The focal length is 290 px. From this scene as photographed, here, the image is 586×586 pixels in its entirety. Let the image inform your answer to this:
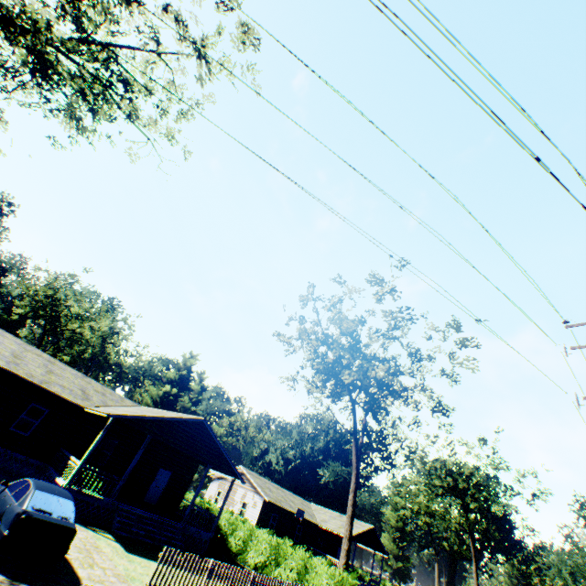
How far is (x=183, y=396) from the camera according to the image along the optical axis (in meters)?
63.8

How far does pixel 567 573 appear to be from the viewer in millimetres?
69250

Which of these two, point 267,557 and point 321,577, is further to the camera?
point 267,557

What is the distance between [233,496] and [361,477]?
100 feet

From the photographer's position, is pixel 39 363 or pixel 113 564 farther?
pixel 39 363

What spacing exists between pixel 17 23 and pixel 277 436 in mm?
70051

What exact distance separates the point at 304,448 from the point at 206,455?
42240mm

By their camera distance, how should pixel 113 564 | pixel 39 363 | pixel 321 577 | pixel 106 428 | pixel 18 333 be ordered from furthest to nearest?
pixel 18 333 → pixel 39 363 → pixel 321 577 → pixel 106 428 → pixel 113 564

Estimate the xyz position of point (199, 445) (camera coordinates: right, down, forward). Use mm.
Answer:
(-6371, 10349, 19891)

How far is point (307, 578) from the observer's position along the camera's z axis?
1825 centimetres

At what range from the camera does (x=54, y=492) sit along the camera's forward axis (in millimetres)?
9438

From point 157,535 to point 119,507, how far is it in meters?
2.80

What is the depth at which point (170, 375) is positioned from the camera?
60812 mm

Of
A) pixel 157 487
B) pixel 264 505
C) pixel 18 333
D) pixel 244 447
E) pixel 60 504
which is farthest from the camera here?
pixel 18 333

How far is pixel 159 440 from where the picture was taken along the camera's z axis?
738 inches

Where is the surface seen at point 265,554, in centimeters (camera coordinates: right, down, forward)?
(-193, 1864, 2089)

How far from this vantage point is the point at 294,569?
19109mm

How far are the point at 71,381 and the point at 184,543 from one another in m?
13.6

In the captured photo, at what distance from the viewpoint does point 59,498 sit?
9.32m

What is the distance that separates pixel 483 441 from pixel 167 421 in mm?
41785

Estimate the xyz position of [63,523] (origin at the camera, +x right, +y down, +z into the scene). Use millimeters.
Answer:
(-6764, 6791, 8641)

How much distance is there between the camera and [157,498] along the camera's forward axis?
22.0 metres

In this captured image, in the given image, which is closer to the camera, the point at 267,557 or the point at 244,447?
the point at 267,557
